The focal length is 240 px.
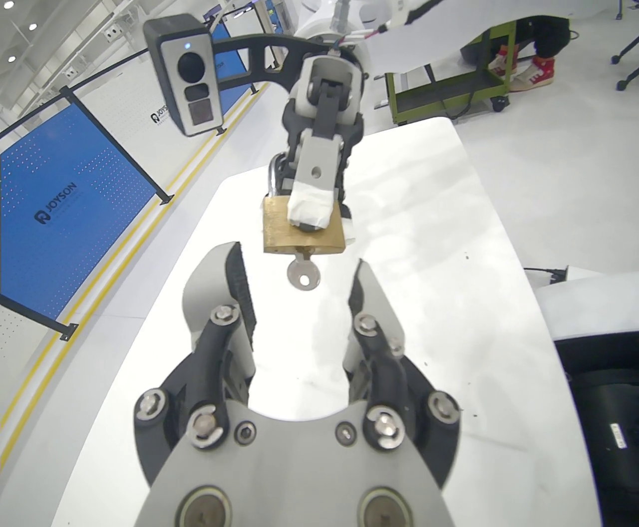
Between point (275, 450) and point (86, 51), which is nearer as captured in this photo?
point (275, 450)

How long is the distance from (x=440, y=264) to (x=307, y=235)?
24.3cm

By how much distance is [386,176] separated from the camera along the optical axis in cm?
43.8

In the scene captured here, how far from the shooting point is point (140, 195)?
2.14m

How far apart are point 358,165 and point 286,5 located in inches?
203.14

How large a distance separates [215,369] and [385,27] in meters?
0.21

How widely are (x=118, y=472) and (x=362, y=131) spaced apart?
467 millimetres

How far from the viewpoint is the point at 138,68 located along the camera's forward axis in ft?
6.76

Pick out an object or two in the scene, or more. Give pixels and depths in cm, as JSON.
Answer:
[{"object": "padlock", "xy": [279, 230], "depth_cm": 12.8}, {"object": "key", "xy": [302, 276], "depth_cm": 14.1}]

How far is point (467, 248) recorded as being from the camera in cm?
29.8

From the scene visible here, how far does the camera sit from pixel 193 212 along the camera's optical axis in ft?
6.65

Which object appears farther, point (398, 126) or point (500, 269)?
point (398, 126)

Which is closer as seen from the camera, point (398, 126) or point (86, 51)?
point (398, 126)

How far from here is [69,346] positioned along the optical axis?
4.911ft

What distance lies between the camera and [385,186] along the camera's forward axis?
42.5 centimetres

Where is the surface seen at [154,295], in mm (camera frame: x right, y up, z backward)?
(-954, -189, -1515)

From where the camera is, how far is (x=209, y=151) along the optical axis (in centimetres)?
275.7

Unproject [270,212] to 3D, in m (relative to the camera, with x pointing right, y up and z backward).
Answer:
(-0.017, 0.030, -0.131)
